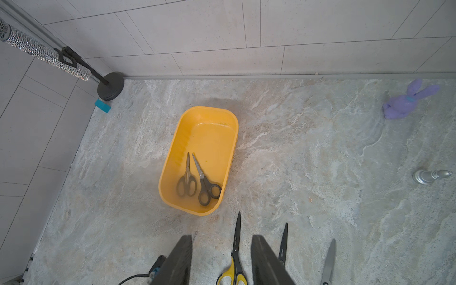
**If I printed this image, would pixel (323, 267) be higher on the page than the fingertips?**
No.

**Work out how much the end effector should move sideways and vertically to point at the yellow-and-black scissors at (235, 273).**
Right by 1.2 inches, down by 11.8 inches.

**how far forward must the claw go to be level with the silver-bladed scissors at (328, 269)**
5.0 inches.

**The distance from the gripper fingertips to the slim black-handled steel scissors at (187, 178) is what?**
14.7 inches.

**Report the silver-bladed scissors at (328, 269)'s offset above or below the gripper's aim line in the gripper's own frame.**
Down by 10.0 inches.

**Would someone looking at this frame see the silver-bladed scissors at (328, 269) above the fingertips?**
No.

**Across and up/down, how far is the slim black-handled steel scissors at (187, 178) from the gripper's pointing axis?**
Left by 3.9 inches, down by 7.2 inches.

